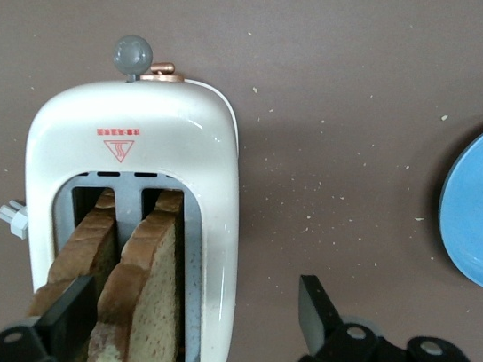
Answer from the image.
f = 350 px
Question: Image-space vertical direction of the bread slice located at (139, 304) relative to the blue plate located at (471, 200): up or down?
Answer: Down.

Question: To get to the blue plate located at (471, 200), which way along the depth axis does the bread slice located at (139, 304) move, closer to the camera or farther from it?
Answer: Farther.

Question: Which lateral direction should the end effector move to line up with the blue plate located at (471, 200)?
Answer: Right.

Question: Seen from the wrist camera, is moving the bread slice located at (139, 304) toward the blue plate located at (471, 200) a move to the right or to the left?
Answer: Right.

